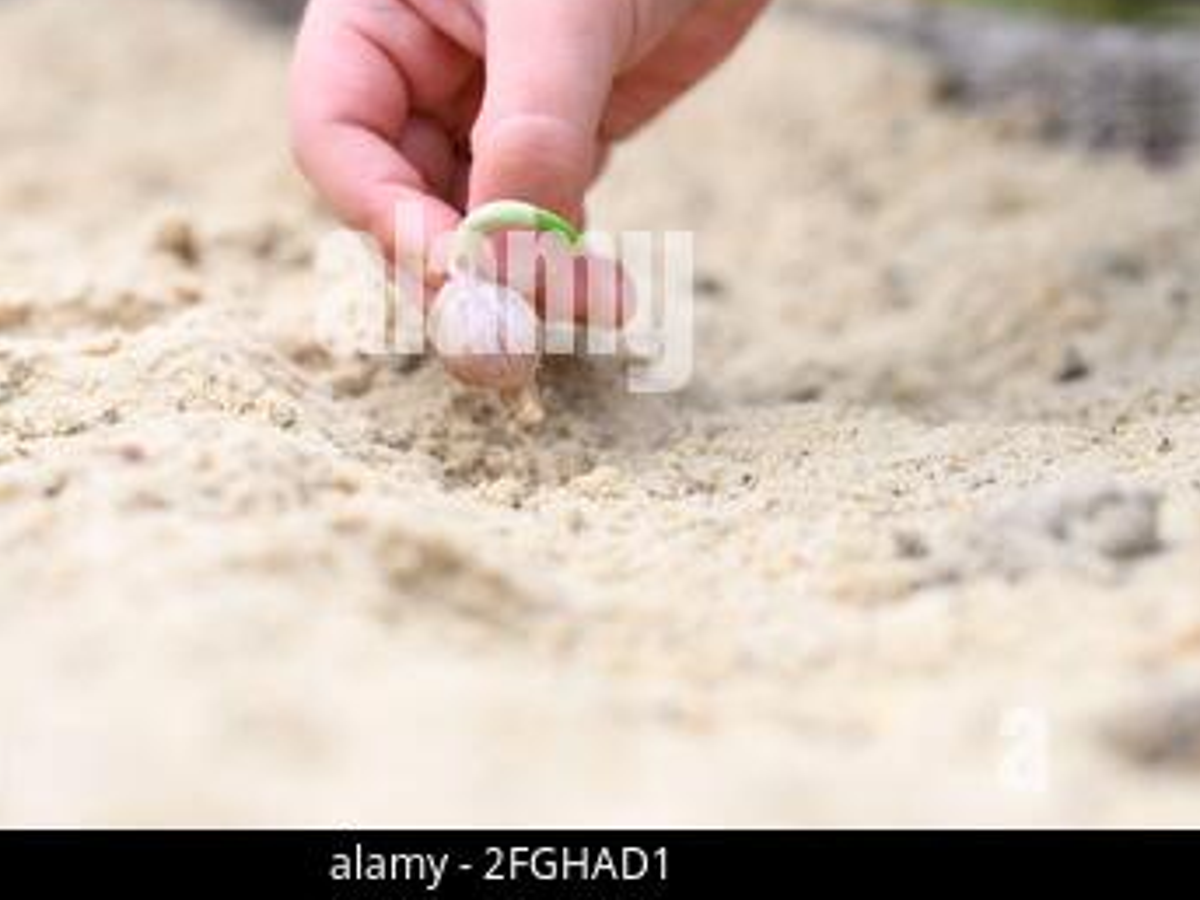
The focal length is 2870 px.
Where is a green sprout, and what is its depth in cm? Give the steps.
Pixel: (505, 222)
Endpoints: (456, 239), (568, 222)
Size in pixels = sqrt((568 - 456)**2 + (239 - 222)**2) = 113 px
Physical size ~ 1.7 cm
Depth = focal length * physical size / size in pixels = 2870 * 1.7 / 113 = 43.2 cm
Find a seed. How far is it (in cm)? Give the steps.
Pixel: (484, 334)
Endpoints: (442, 292), (530, 379)
Size in pixels = sqrt((530 - 442)**2 + (379 - 292)**2) = 124 px
Physical size ~ 1.9 cm
Depth = focal length * physical size / size in pixels = 2870 * 1.9 / 124 = 44.0 cm
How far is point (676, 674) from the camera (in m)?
0.365
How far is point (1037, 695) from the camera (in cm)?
35.0
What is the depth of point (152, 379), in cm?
45.2
